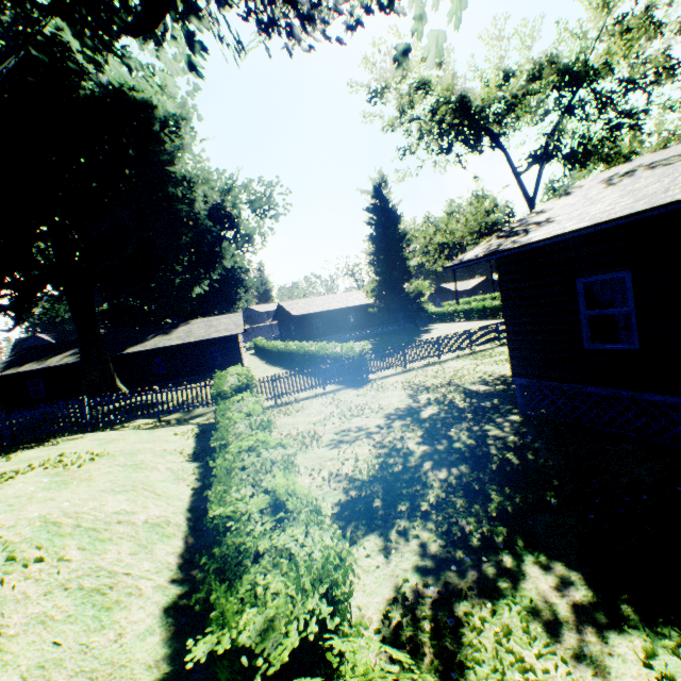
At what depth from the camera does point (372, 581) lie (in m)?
4.67

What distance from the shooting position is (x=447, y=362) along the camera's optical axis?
19.1 m

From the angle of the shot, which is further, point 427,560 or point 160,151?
point 160,151

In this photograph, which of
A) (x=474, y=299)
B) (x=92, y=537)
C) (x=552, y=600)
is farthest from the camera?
(x=474, y=299)

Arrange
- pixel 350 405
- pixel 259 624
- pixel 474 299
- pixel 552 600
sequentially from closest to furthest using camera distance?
pixel 259 624 < pixel 552 600 < pixel 350 405 < pixel 474 299

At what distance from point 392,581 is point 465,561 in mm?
1066

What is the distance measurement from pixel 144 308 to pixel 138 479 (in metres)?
48.7

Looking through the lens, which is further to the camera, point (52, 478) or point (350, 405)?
point (350, 405)

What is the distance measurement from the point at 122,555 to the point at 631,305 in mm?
10141

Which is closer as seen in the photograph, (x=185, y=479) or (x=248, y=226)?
(x=185, y=479)

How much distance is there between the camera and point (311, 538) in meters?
2.92

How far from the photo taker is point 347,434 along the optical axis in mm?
10484

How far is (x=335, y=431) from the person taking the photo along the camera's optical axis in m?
11.0

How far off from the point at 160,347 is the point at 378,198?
3092 centimetres

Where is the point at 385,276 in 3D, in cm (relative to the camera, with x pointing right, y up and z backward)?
(566, 805, -4259)

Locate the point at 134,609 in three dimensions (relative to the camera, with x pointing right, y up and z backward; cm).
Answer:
(-273, -356, -452)

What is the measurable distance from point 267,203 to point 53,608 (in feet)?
90.2

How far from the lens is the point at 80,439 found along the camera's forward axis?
11.3 meters

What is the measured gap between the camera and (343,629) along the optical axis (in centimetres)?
254

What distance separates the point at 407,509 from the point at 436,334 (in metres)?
29.7

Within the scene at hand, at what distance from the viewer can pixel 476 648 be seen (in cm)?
352

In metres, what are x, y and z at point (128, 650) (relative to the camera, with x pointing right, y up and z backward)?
(-2.54, -3.70, -4.07)

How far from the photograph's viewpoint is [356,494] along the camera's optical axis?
6.94 meters
